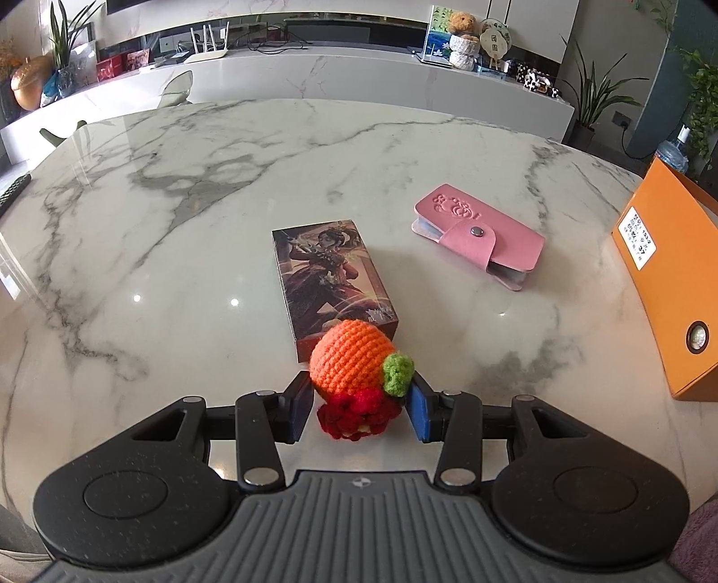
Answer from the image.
> Need to know the nearer one: pixel (x=530, y=500) or pixel (x=514, y=177).
pixel (x=530, y=500)
> Would pixel (x=506, y=245) be more than 15 centimetres from the camera in this shot? True or false?
true
> Depth estimate for pixel (x=506, y=320), please. Roughly is fine. Say it as you would aloud.
twenty-two centimetres
> At what distance from the camera does pixel (x=571, y=319) appear? Roughly is fine. Say it as you would aloud.
twenty-two centimetres
> I'd like the distance from the camera to pixel (x=420, y=549). Roughly is fine. Say it as you would aloud.
four centimetres
> Looking at this photo, what's the depth of pixel (x=462, y=477)? Roughly is fine. Say it as you would aloud.
six centimetres
